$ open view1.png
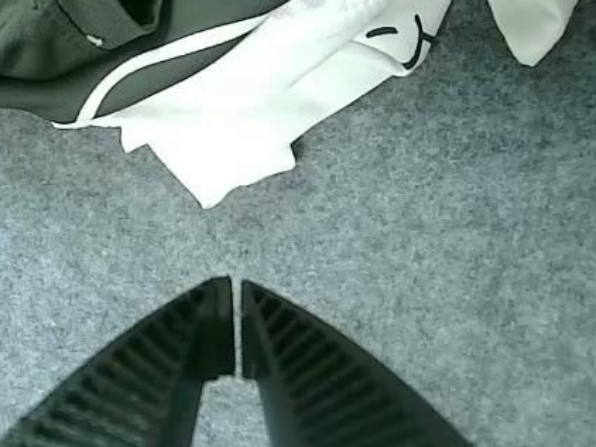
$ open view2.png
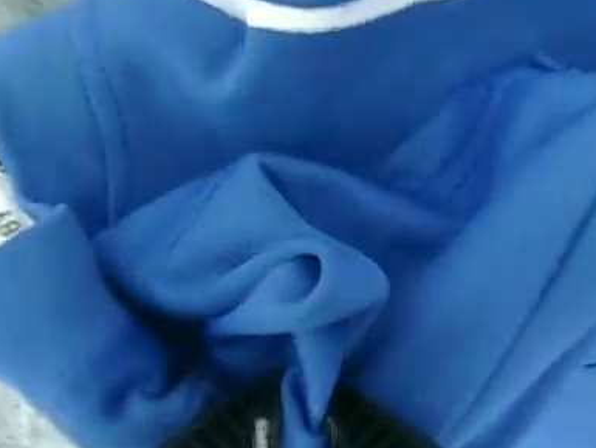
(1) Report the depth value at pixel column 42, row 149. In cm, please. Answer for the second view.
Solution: 13.8 cm.
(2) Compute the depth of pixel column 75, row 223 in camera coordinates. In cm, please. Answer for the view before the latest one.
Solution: 25.6 cm.
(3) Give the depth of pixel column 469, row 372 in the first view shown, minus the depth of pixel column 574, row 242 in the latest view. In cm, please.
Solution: 11.7 cm.
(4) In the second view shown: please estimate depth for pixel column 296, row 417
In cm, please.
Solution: 12.4 cm.
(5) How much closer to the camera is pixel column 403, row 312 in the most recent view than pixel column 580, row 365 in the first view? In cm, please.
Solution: 9.8 cm.
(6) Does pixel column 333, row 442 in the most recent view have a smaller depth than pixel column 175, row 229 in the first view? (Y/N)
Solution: Y.
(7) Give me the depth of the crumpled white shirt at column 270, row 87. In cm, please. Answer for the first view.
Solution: 20.0 cm.
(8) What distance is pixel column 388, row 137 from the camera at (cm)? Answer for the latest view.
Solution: 14.4 cm.
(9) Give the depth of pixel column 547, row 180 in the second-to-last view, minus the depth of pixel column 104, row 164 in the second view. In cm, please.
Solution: 7.9 cm.
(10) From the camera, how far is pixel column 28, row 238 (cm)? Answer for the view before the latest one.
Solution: 26.1 cm.
